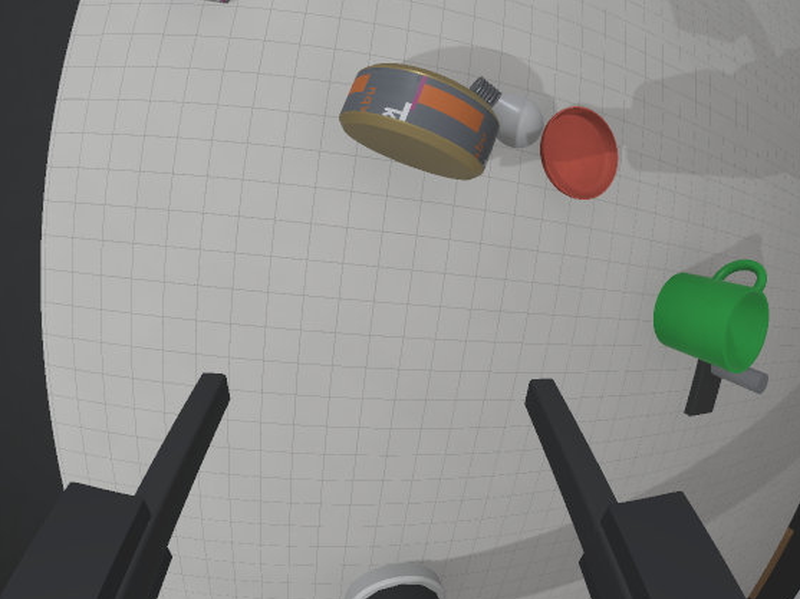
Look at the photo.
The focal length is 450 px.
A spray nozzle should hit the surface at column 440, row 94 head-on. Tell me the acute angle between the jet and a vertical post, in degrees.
5 degrees
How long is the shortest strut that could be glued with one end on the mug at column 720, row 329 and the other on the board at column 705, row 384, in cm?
2.5 cm
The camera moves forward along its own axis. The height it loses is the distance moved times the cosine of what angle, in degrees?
18 degrees
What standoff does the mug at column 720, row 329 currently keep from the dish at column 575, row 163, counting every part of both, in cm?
11.4 cm
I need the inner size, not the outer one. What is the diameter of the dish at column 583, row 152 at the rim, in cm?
6.6 cm
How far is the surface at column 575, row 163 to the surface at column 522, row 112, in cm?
7.4 cm
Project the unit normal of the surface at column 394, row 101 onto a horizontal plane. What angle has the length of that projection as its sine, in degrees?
32 degrees
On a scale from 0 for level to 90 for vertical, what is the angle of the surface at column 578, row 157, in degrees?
0 degrees
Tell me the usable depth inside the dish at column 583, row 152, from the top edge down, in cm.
1.0 cm
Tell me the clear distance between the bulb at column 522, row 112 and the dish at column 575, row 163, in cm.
0.8 cm
